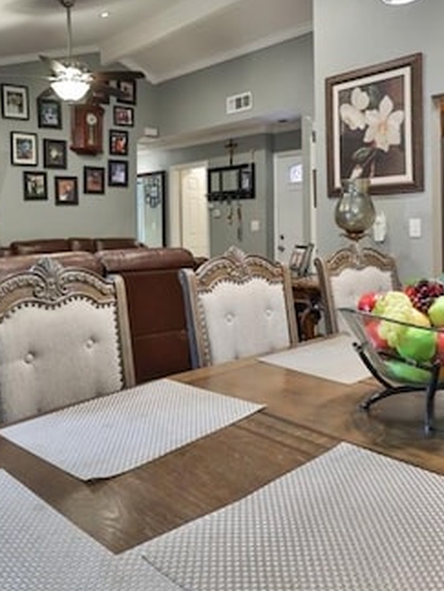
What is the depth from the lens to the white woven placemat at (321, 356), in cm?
163.6
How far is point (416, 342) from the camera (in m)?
1.101
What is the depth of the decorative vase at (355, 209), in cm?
347.9
